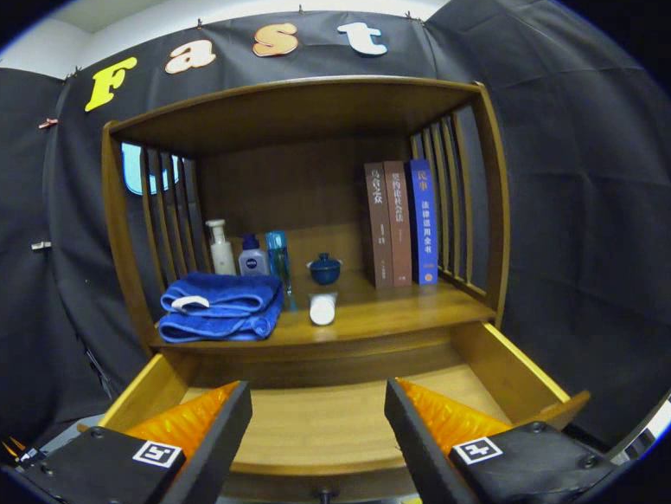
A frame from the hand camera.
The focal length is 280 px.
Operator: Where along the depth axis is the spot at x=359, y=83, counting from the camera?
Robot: Around 11.8 in.
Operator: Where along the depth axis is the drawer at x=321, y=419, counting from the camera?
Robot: Around 13.2 in.
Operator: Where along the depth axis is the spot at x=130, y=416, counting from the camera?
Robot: Around 8.9 in.
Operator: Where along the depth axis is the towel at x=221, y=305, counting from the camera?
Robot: Around 15.3 in.
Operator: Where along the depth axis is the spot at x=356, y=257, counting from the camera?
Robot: Around 27.5 in.
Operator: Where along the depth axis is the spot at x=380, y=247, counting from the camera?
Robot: Around 20.7 in.
